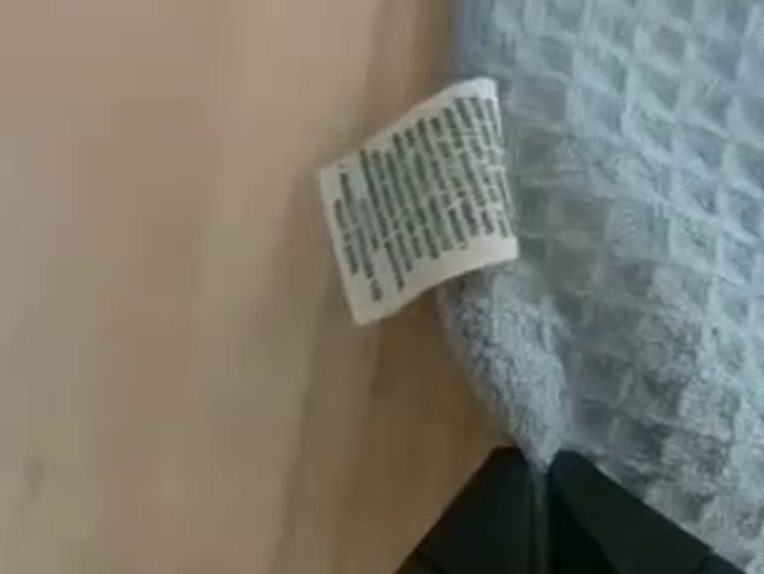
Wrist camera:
Looking at the sewn-in care label located at <422, 194>, how wide is it? Give it in centimetres.
Approximately 2.6 cm.
Give the depth of the sewn-in care label located at <422, 194> relative to the camera. Give it in centimetres.
Approximately 10.6 cm.
